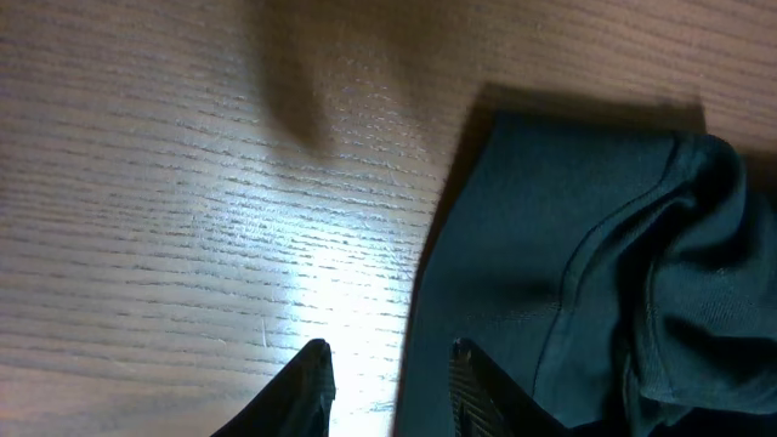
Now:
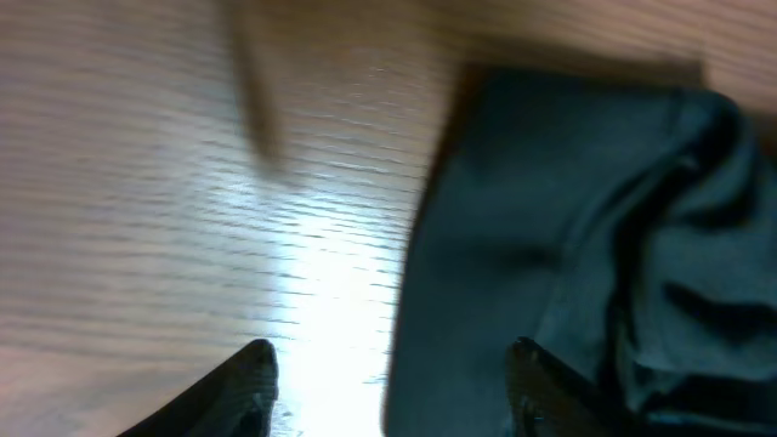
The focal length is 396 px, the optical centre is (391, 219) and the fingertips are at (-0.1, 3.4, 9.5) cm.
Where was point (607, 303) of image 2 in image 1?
[611, 335]
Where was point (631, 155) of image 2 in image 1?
[632, 194]
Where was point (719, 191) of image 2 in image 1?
[717, 229]
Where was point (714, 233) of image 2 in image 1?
[714, 270]
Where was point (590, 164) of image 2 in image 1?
[592, 202]
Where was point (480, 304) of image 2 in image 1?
[485, 334]
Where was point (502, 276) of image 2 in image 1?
[507, 307]
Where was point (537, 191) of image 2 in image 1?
[541, 227]
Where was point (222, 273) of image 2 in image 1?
[238, 302]
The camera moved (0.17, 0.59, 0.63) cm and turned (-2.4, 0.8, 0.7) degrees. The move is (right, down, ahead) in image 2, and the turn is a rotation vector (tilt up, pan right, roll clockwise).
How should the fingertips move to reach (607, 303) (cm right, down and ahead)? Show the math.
In image 1: (611, 335)
Lens distortion: small
With the camera's turn undone = (611, 335) rotated by (2.4, -0.8, -0.7) degrees = (603, 314)
Parallax in y = 314 - 303 = 11 px
Pixels from centre = 314 - 219 = 95 px
Depth = (focal length * move down - pixels from centre * move ahead) / parallax = (396 * 0.59 - 95 * 0.63) / 11 = (233.64 - 59.85) / 11 = 173.79 / 11 = 15.8 cm
Right of the camera = (x - centre x) * depth / focal length = (607 - 391) * 15.8 / 396 = 8.6 cm
Down from the camera = (y - centre y) * depth / focal length = (303 - 219) * 15.8 / 396 = 3.4 cm
Offset = (right, down, depth) - fingertips = (8.6, 3.4, 15.8) - (-0.1, 3.4, 9.5) = (8.7, 0.0, 6.3) cm
Between the fingers? no
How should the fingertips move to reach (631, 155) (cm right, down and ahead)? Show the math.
In image 1: (632, 194)
Lens distortion: small
With the camera's turn undone = (632, 194) rotated by (2.4, -0.8, -0.7) degrees = (625, 175)
Parallax in y = 175 - 155 = 20 px
Pixels from centre = 175 - 219 = -44 px
Depth = (focal length * move down - pixels from centre * move ahead) / parallax = (396 * 0.59 - (-44) * 0.63) / 20 = (233.64 - (-27.72)) / 20 = 261.36 / 20 = 13.1 cm
Right of the camera: about 8.1 cm
Down from the camera: about -2.1 cm
Offset = (right, down, depth) - fingertips = (8.1, -2.1, 13.1) - (-0.1, 3.4, 9.5) = (8.2, -5.5, 3.6) cm
Between the fingers? no
